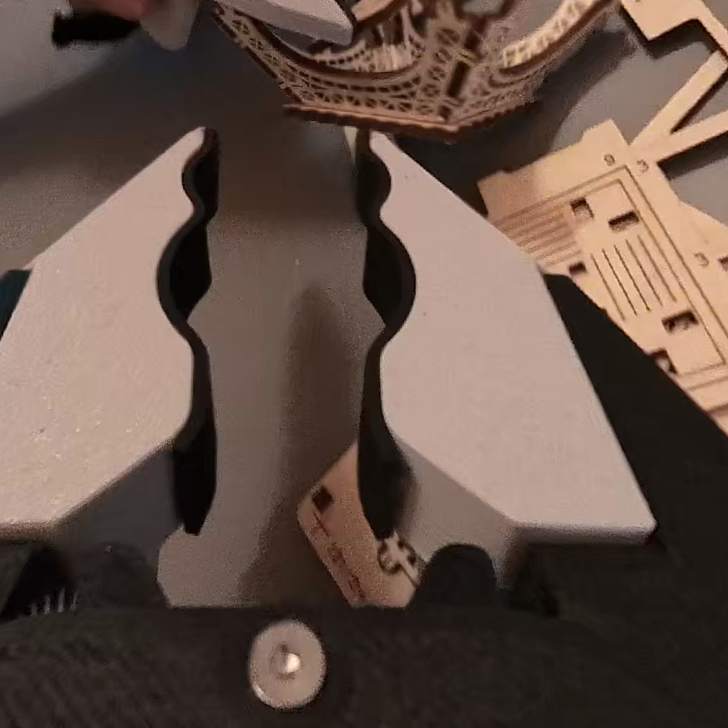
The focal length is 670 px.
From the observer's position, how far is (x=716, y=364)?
0.14 metres

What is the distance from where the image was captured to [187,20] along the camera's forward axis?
15.5 centimetres

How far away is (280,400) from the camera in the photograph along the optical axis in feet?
0.59

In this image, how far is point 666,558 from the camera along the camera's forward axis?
0.07 m

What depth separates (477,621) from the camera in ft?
0.20

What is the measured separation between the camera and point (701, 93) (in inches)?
5.77

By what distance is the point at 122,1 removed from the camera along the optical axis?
14.6 centimetres

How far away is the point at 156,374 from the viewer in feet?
0.26

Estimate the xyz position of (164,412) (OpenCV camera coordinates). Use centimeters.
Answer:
(-2.2, 0.4, 7.5)

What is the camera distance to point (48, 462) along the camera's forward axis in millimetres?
69

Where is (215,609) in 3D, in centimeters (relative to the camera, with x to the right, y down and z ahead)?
(-1.2, 1.8, 5.8)
